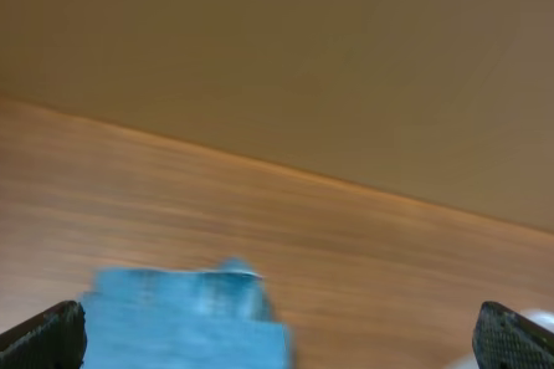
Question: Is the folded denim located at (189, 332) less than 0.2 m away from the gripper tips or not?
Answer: no

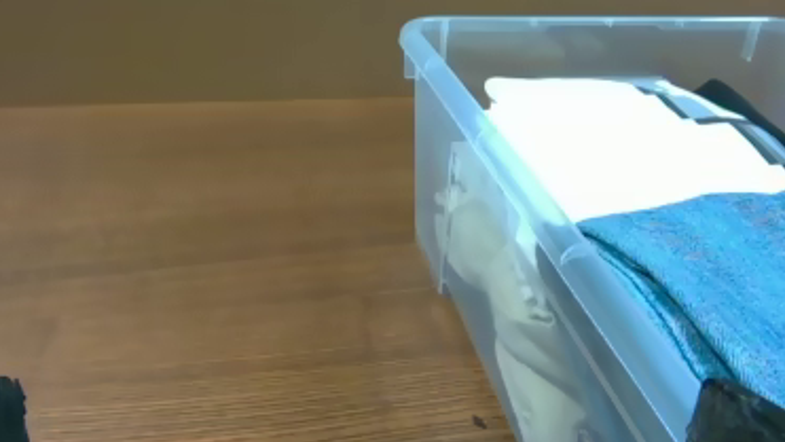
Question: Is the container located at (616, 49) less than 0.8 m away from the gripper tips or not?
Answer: yes

